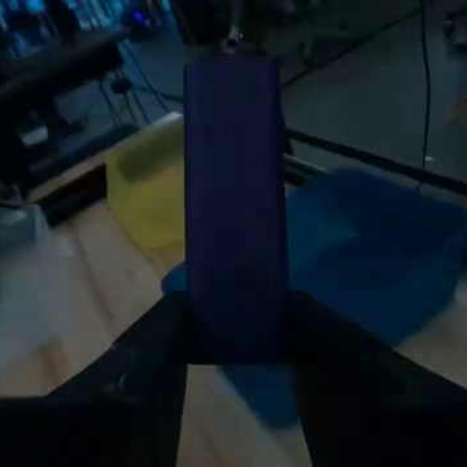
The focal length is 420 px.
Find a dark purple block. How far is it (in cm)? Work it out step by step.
Location: (235, 212)
Edge pixels: (231, 56), (239, 362)
Span in pixels = sqrt((239 - 231)^2 + (362 - 56)^2) = 306 px
Physical span ≈ 7.3 cm
Distance from the camera = focal length * physical span / span in pixels = 420 * 7.3 / 306 = 10.0 cm
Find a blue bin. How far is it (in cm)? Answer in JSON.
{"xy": [379, 239], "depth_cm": 34.7}
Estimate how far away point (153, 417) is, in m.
0.062
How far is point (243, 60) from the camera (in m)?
0.104
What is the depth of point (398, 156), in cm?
187.7
